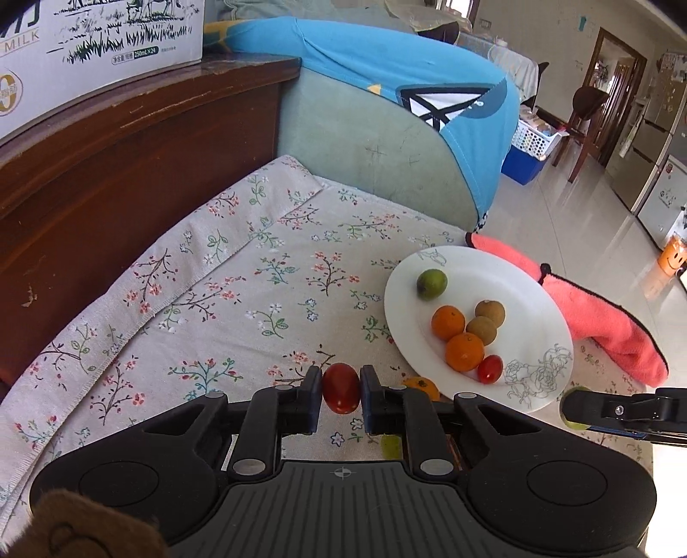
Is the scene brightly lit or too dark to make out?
The scene is brightly lit and easy to make out.
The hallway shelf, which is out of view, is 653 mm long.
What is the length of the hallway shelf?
The hallway shelf is 653 mm long.
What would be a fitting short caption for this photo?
Robot gripper near a plate of fruit
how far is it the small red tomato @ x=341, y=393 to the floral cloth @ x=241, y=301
170 millimetres
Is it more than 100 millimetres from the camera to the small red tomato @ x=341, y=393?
yes
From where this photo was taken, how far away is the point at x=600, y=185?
2294 millimetres
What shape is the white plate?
Round
